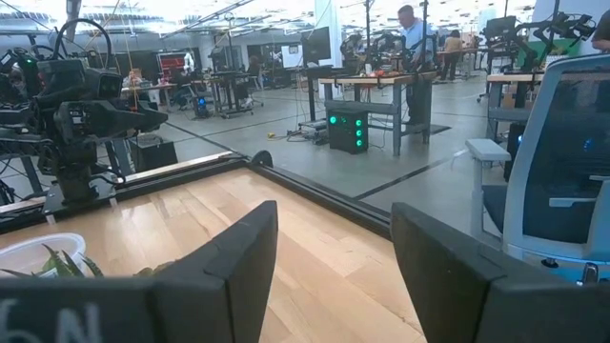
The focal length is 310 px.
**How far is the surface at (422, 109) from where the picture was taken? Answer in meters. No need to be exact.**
About 3.99 meters from the camera.

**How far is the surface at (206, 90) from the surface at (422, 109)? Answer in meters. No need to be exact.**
3.56 meters

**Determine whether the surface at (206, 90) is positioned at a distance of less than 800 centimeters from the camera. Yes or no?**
Yes

